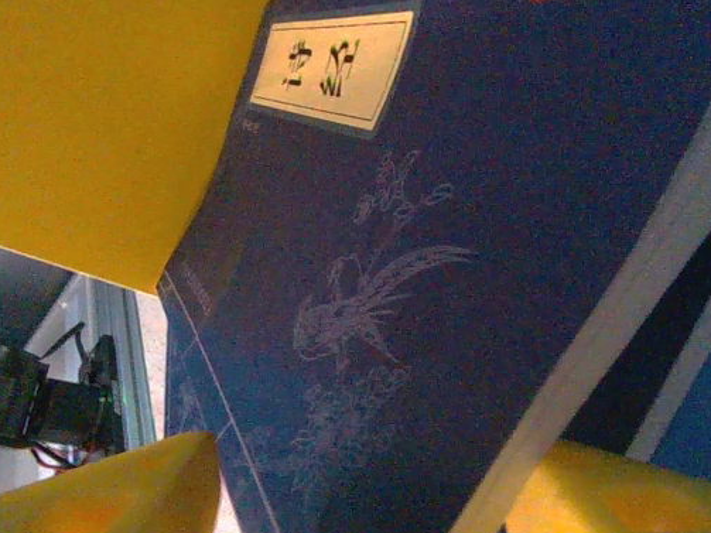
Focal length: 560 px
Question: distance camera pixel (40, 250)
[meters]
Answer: I'd estimate 0.203 meters.

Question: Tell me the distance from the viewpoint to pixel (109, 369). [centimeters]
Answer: The camera is 61.6 centimeters from pixel (109, 369).

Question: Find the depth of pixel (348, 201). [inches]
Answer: About 5.0 inches.

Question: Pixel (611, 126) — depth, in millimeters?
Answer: 76 millimeters.

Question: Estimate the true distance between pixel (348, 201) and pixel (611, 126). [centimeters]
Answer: 6.2 centimeters or so.

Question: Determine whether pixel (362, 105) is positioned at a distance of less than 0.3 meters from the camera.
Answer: Yes

